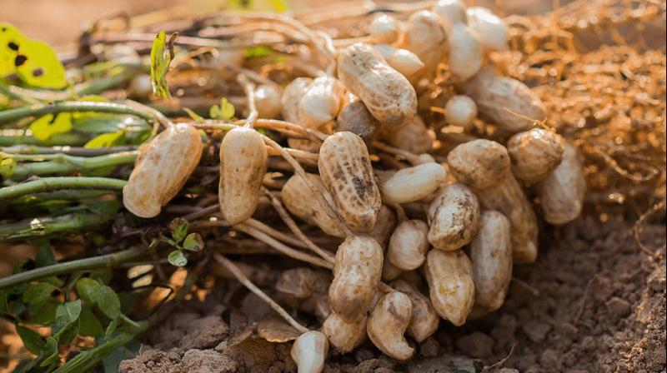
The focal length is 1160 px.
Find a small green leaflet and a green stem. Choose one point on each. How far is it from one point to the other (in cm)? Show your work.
Small green leaflet: pixel (161, 63), depth ≈ 42.3 cm
Green stem: pixel (67, 163), depth ≈ 44.9 cm
Gap in the image plane ≈ 5.4 cm
Depth gap = 44.9 − 42.3 = 2.6 cm
Total distance = √(gap in the image plane² + depth gap²) = √(5.4² + 2.6²) = 6.0 cm
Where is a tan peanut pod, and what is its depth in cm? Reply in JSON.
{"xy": [492, 260], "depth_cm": 44.0}
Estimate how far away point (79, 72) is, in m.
0.540
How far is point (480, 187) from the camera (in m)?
0.440
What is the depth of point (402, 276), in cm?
44.1
